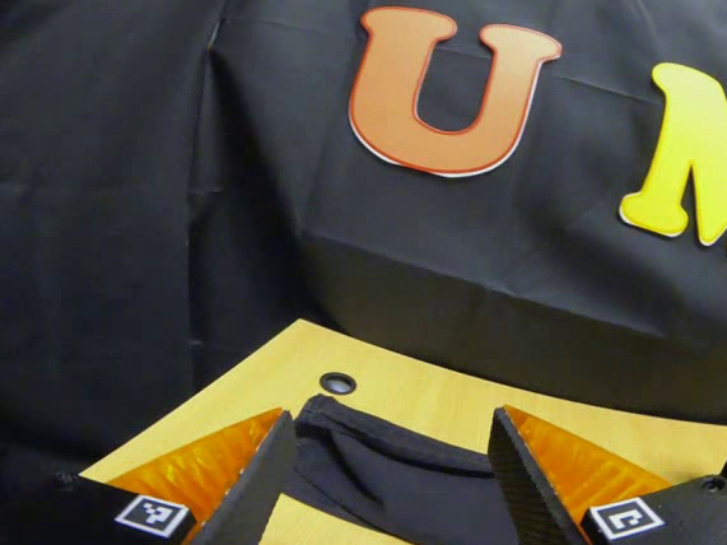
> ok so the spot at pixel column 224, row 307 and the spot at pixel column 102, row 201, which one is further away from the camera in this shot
the spot at pixel column 224, row 307
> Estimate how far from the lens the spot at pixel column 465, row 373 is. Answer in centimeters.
about 63.8 centimeters
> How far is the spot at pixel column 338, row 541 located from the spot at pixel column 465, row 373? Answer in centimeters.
about 40.3 centimeters
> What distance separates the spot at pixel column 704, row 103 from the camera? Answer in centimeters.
about 38.2 centimeters
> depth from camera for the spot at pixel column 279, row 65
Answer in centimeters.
about 57.8 centimeters
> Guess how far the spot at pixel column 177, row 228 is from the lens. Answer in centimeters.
about 68.1 centimeters
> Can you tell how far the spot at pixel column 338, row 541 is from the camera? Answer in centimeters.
about 29.7 centimeters
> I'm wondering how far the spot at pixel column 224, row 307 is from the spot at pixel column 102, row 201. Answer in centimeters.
about 32.6 centimeters
